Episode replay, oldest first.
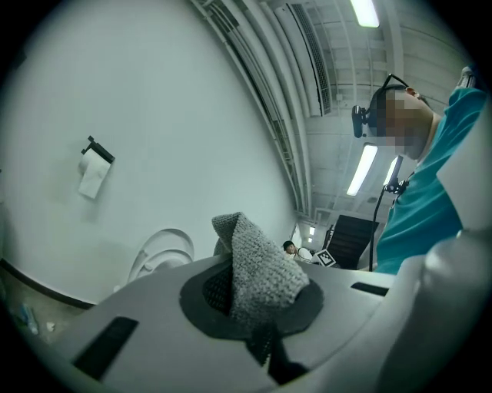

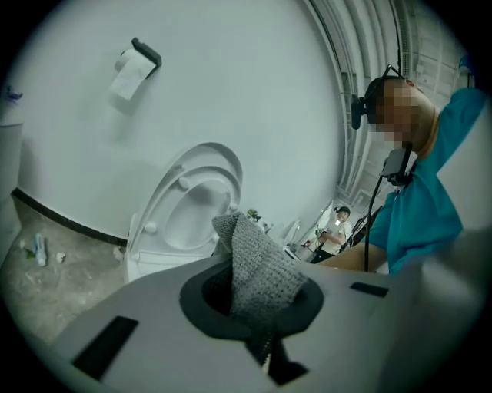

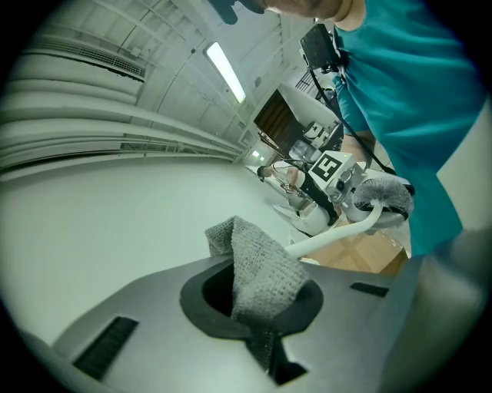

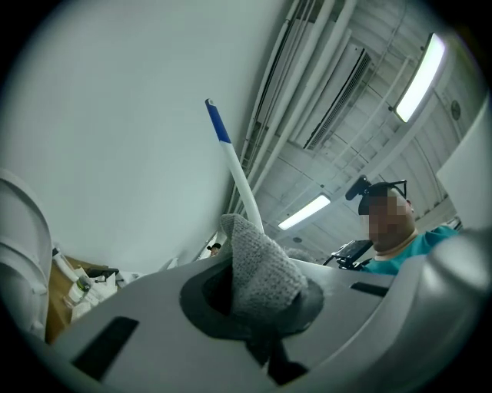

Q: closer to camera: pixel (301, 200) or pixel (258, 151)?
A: pixel (258, 151)
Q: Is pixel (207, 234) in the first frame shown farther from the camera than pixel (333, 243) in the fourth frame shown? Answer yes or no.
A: no
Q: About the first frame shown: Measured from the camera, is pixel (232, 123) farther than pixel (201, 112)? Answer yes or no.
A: yes
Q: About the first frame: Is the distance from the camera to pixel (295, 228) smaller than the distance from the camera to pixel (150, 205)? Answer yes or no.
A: no
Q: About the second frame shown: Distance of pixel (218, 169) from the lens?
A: about 398 millimetres
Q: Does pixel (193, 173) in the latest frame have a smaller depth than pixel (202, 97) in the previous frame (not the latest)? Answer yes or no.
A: yes
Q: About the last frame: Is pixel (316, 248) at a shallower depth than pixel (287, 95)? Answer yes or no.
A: no
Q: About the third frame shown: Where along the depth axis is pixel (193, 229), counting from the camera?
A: about 811 millimetres
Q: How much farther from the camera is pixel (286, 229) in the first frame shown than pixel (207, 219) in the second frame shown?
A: 2660 millimetres
